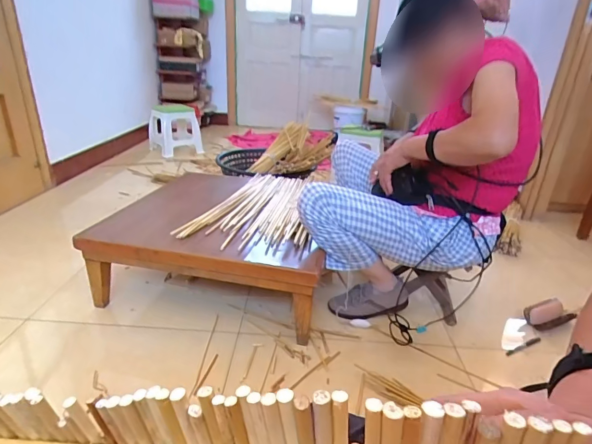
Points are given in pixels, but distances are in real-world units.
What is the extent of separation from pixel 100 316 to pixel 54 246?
554 mm

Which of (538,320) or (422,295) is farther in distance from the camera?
(422,295)

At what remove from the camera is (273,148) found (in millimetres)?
1955

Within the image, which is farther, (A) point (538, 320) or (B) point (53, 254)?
(B) point (53, 254)

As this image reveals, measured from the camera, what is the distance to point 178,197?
4.184 feet

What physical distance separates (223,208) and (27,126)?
1.088 metres

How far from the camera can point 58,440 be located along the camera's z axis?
19.7cm

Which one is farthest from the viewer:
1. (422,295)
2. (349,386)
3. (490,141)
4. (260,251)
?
(422,295)

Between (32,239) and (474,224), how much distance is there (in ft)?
5.052

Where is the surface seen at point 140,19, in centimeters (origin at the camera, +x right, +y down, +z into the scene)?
(-84.7, -110.0, 207.5)

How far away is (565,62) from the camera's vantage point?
157.5 cm

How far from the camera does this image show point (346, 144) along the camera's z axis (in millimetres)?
1295

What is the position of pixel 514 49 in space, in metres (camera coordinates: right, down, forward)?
(0.466, -0.368, 0.813)

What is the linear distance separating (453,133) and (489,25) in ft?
4.611

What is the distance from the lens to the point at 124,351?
0.942 m

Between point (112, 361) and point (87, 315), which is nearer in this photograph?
point (112, 361)

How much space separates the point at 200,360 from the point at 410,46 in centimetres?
103.8

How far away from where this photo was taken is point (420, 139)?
0.895 metres

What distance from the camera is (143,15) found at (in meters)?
2.091

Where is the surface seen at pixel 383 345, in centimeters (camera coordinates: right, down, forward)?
(22.8, 32.5, 99.9)

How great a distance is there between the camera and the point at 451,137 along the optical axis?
788 millimetres

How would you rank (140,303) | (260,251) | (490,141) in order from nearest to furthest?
1. (490,141)
2. (260,251)
3. (140,303)

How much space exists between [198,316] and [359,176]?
68.1cm
